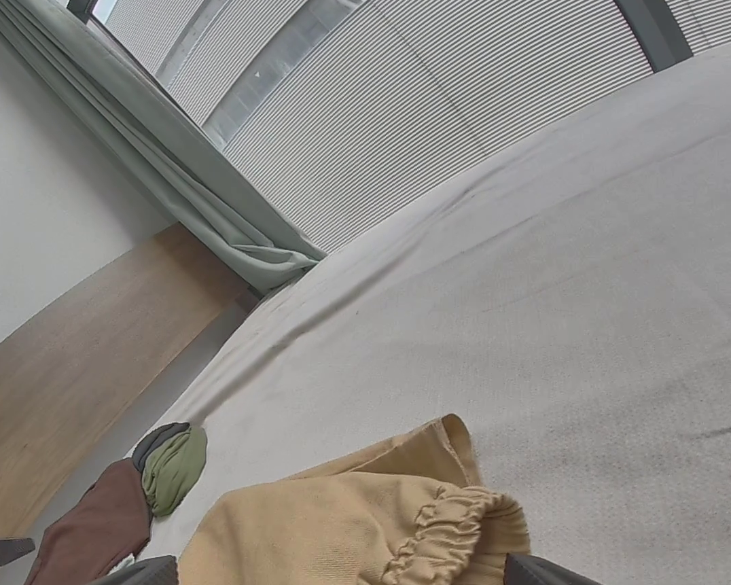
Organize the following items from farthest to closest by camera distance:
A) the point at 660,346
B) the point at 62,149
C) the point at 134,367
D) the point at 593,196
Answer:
the point at 62,149 > the point at 134,367 > the point at 593,196 > the point at 660,346

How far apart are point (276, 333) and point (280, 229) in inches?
25.13

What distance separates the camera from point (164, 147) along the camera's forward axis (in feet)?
3.80

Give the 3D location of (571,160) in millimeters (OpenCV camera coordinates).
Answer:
(283, -194, 462)

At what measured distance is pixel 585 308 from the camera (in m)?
0.20

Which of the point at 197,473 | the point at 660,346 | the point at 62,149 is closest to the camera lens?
the point at 660,346

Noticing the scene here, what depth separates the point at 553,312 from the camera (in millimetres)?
212

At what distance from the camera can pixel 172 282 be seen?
3.809ft

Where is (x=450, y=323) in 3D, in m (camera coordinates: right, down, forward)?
(0.069, 0.023, 0.285)

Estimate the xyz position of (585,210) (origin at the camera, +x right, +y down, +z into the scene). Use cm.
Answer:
(20.1, -8.4, 30.5)

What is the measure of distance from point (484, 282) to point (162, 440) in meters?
0.49

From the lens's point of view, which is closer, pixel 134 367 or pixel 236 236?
pixel 134 367

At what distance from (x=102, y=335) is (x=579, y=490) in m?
1.16

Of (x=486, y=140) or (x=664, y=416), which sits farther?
(x=486, y=140)

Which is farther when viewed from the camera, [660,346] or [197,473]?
[197,473]

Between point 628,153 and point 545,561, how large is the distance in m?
0.45

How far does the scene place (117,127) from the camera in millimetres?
1111

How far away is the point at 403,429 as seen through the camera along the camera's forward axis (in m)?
0.21

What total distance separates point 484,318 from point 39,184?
1.48m

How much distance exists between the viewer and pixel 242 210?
1224 millimetres

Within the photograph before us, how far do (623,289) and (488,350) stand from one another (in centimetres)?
9.2

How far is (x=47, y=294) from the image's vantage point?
83.6 centimetres

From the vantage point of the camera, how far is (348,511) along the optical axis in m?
0.11
